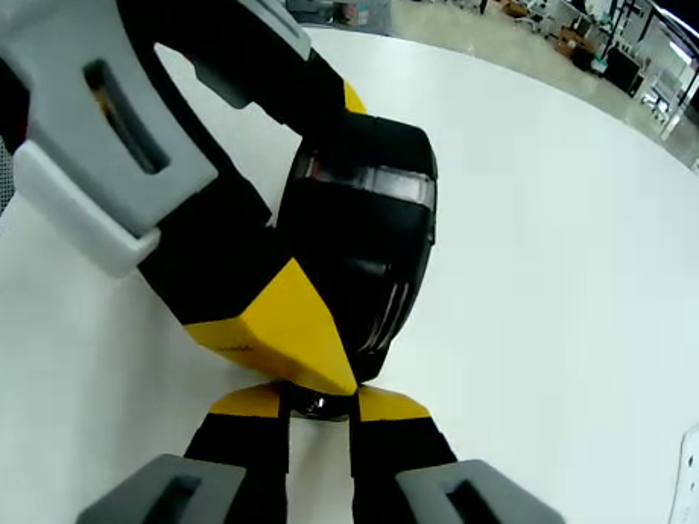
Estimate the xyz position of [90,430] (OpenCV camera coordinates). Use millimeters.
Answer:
(-119, 85, 99)

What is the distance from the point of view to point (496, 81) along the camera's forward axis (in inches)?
12.12

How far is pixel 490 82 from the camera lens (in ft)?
0.989

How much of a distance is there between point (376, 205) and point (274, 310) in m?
0.037

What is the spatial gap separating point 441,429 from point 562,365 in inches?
3.32

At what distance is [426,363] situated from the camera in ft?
0.470

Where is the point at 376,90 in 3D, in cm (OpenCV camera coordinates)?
(2.6, -15.0, 25.3)

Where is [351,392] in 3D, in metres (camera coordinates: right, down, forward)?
(0.001, 0.039, 0.091)

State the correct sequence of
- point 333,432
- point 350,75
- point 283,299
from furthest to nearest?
point 350,75, point 333,432, point 283,299

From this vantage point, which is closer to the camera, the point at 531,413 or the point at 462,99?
the point at 531,413

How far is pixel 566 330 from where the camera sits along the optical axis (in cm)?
15.9

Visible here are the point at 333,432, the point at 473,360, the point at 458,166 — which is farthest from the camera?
the point at 458,166

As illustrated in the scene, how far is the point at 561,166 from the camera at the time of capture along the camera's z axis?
0.788ft

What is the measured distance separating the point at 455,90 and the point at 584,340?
253mm

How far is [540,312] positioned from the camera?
0.164 meters

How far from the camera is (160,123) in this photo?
0.047 m

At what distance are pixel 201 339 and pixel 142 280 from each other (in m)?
0.102

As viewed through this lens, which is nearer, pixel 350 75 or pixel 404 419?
pixel 404 419

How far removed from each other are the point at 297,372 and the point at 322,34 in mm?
385

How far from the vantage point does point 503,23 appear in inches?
120.55

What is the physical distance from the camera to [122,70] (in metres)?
0.040

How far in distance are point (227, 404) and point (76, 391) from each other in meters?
0.101

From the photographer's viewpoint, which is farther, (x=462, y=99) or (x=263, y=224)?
(x=462, y=99)
